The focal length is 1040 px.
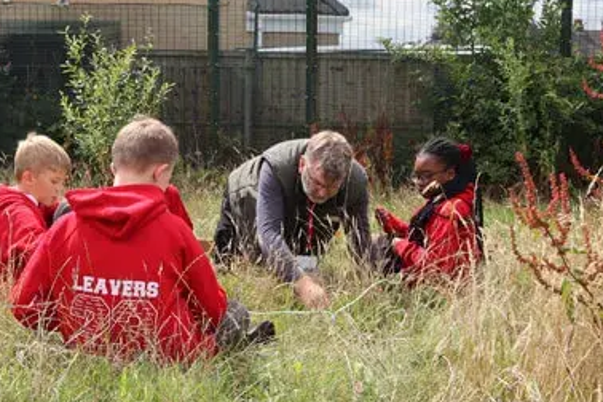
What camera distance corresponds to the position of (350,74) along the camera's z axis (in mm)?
10143

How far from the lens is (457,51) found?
32.2ft

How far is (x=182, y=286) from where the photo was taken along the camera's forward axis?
3667mm

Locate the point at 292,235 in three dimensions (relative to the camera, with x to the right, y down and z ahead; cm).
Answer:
(-5, 18, 544)

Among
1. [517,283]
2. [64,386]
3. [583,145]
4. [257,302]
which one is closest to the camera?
[64,386]

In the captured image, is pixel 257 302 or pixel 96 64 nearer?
pixel 257 302

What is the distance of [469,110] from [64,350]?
6795 mm

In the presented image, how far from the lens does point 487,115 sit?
952cm

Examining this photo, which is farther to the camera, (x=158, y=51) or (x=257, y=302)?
(x=158, y=51)

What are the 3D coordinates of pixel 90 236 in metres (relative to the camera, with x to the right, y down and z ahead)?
(-0.72, 0.12, 3.53)

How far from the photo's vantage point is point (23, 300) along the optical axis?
3.59 m

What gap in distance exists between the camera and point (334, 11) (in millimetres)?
10222

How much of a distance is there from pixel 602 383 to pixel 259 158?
9.65 feet

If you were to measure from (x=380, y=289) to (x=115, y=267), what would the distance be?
61.3 inches

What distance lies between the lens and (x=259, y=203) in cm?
513

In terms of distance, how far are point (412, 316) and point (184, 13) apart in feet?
22.3

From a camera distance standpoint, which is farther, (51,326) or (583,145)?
(583,145)

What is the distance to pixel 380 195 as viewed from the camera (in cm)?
872

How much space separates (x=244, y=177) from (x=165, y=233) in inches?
82.1

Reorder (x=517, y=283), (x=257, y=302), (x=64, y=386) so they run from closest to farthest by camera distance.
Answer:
(x=64, y=386), (x=517, y=283), (x=257, y=302)

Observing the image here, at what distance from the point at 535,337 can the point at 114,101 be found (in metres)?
6.96

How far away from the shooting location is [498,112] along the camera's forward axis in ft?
31.2

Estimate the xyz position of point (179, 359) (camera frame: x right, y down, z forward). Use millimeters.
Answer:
(-413, 538, 3538)
